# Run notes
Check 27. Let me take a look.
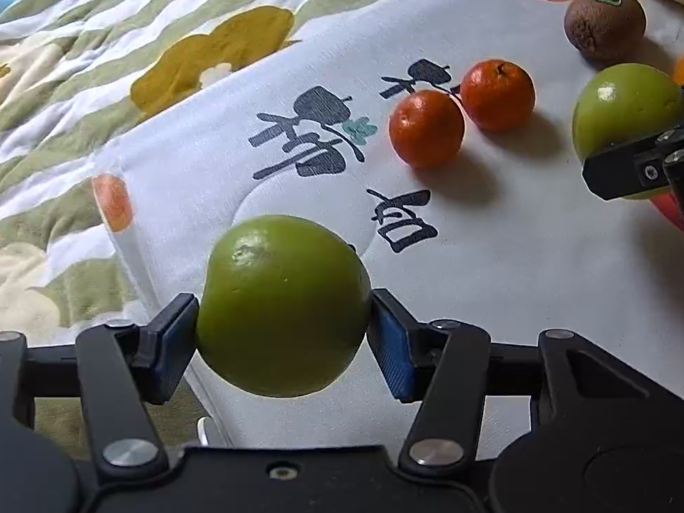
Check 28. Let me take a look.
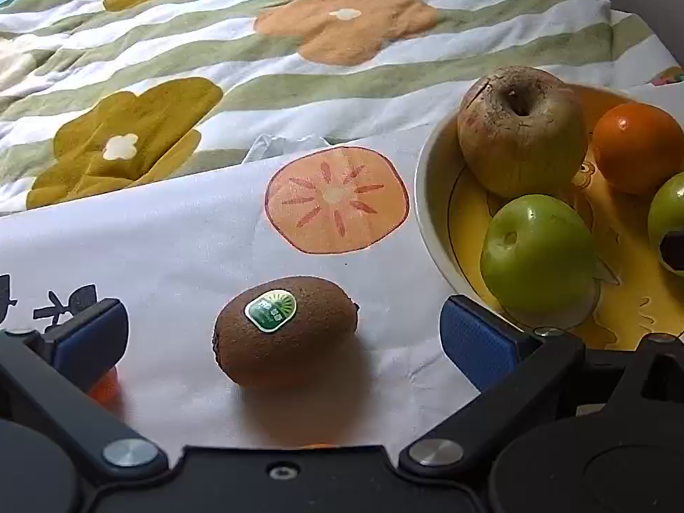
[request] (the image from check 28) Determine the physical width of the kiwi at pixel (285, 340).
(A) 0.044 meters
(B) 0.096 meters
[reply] (A)
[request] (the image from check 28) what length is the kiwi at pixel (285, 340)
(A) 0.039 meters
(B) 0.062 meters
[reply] (B)
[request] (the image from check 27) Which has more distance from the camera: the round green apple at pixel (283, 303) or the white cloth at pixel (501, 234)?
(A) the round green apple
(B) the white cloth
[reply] (B)
